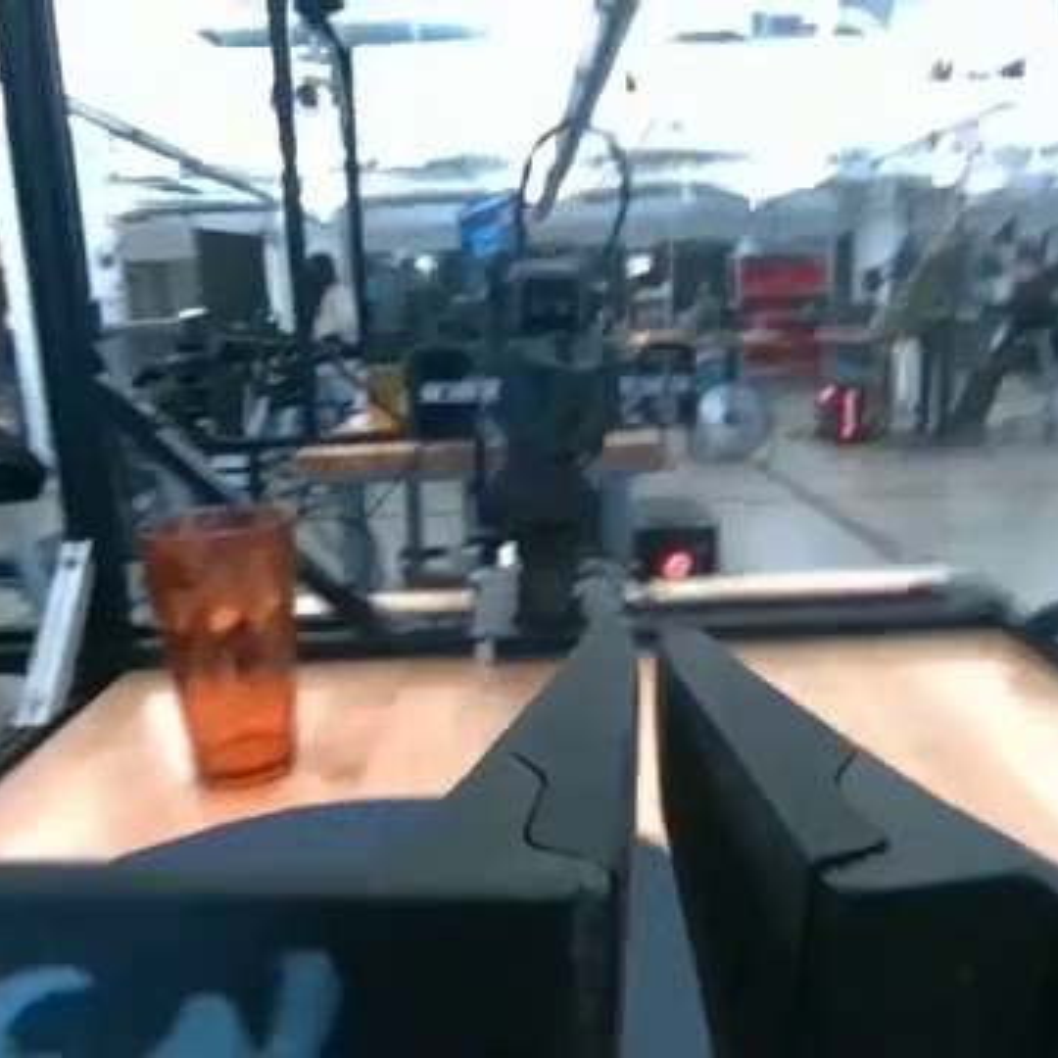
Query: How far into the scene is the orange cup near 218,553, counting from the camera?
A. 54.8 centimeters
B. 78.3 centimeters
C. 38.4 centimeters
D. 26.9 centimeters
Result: A
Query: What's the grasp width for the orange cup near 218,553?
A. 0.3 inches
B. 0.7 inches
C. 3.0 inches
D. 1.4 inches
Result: C
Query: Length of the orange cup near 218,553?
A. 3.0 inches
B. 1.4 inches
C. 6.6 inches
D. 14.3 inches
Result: C
